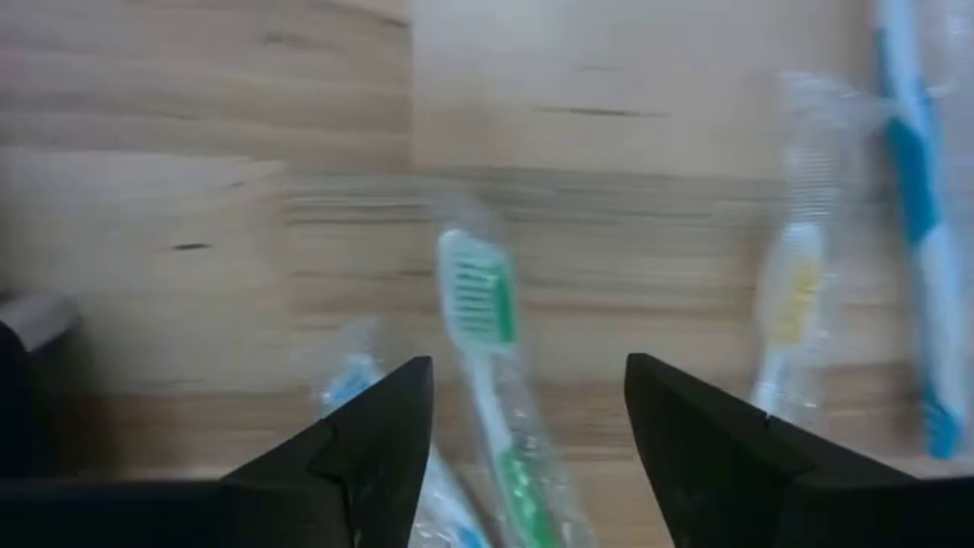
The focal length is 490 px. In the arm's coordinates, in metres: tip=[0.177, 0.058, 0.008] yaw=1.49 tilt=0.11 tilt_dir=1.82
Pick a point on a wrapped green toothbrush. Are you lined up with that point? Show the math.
Wrapped green toothbrush: pixel (490, 353)
Spot straight below the gripper: (518, 322)
Gap right in the picture ~ -0.008 m
Gap up in the picture ~ -0.009 m
Picture right, in the arm's axes = (cos(yaw), sin(yaw)) = (cos(1.49), sin(1.49)) = (0.081, 0.997)
Picture up, in the arm's axes = (-sin(yaw), cos(yaw)) = (-0.997, 0.081)
Move = gap right * picture right + gap up * picture up = -0.008 * (0.081, 0.997) + (-0.009) * (-0.997, 0.081) = (0.008, -0.009) m
New position = tip + move = (0.177, 0.058) + (0.008, -0.009) = (0.185, 0.049) m
Length of the move = sqrt(0.008**2 + (-0.009)**2) = 0.012 m
Lined up (within 0.02 m)? 0.012 < 0.02, so yes
